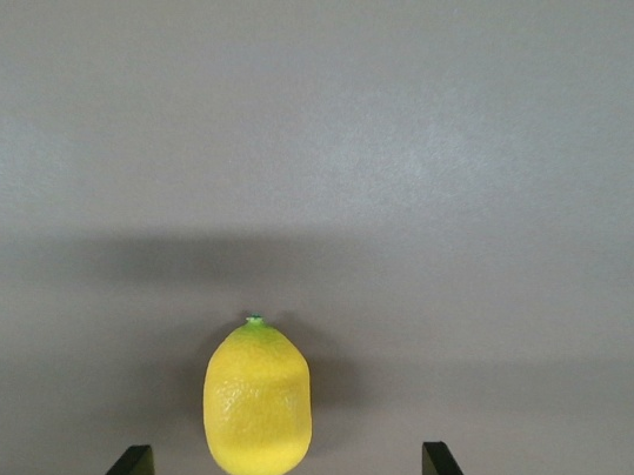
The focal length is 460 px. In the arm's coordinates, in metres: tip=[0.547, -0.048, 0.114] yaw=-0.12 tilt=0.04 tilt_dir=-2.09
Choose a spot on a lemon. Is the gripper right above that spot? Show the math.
Lemon: at (258, 394)
Spot straight below the gripper: (300, 370)
Error right in the image ≈ -0.020 m
Error up in the image ≈ -0.005 m
Image right, in the arm's axes = (cos(yaw), sin(yaw)) = (cos(-0.12), sin(-0.12)) = (0.993, -0.120)
Image up, in the arm's axes = (-sin(yaw), cos(yaw)) = (0.120, 0.993)
Move = error right * image right + error up * image up = -0.020 * (0.993, -0.120) + (-0.005) * (0.120, 0.993) = (-0.020, -0.003) m
New position = tip + move = (0.547, -0.048) + (-0.020, -0.003) = (0.527, -0.051) m
Distance to move = sqrt((-0.020)^2 + (-0.003)^2) = 0.02022 m
Lined up (within 0.02 m)? 0.02022 >= 0.02, so no
